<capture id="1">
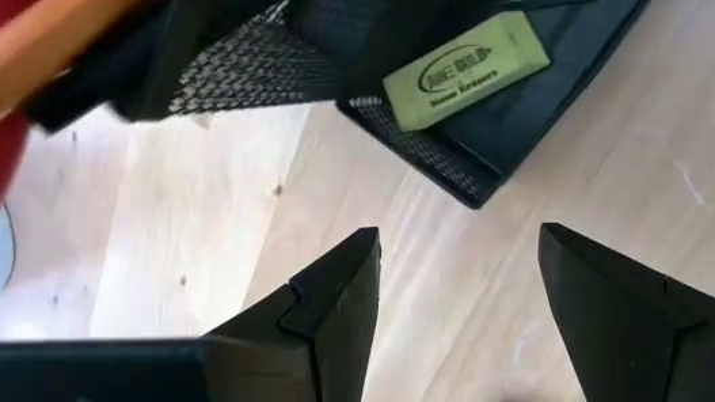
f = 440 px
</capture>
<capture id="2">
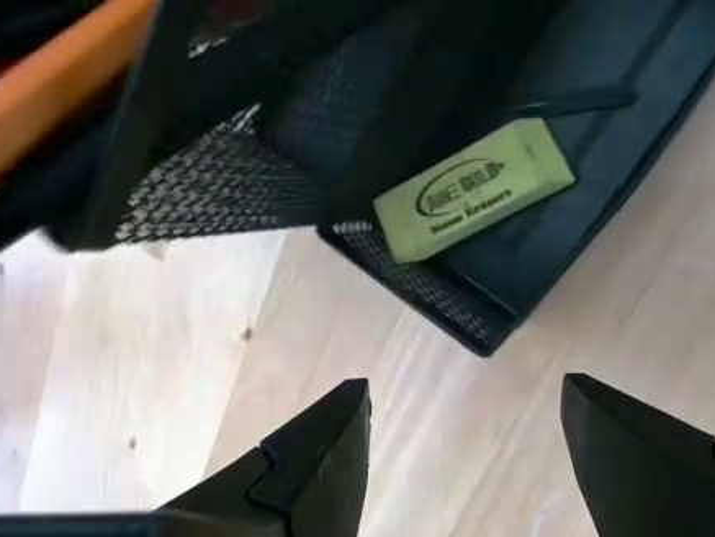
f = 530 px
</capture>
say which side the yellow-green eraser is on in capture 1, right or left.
right

